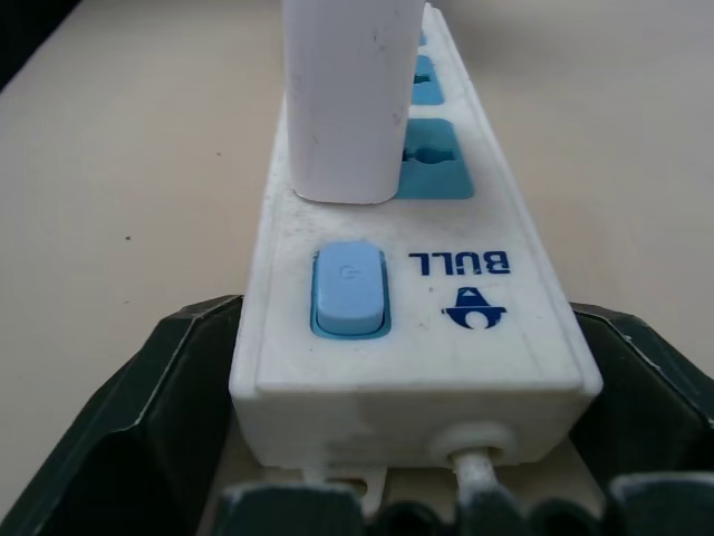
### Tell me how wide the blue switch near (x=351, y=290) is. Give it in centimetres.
roughly 1.3cm

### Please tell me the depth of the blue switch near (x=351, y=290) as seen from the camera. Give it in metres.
Estimated at 0.073m.

